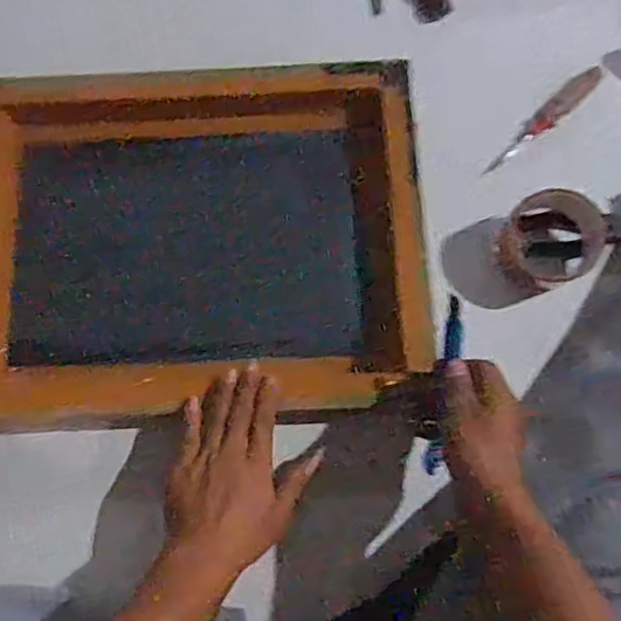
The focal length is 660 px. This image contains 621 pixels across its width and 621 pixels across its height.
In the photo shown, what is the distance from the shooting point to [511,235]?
65.8 cm

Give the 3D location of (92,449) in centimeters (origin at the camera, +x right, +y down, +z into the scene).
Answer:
(-20.2, 13.0, 59.4)

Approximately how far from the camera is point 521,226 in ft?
2.147

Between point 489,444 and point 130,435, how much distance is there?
1.040 feet

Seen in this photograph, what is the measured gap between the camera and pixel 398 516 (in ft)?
1.720

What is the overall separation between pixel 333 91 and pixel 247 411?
0.332 metres

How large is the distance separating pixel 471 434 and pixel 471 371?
5.2cm

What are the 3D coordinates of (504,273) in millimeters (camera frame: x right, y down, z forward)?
(185, -35, 662)

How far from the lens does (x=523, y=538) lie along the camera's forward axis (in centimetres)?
48.5

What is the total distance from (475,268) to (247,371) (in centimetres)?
24.8

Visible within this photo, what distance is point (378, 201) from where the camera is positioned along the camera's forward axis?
649 mm

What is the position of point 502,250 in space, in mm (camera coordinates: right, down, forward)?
(182, -56, 660)

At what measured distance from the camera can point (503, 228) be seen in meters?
0.657

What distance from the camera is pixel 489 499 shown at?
1.662 feet

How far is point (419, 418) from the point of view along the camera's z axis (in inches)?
22.01

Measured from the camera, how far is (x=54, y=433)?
591 millimetres

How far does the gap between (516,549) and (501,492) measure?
4.1 cm
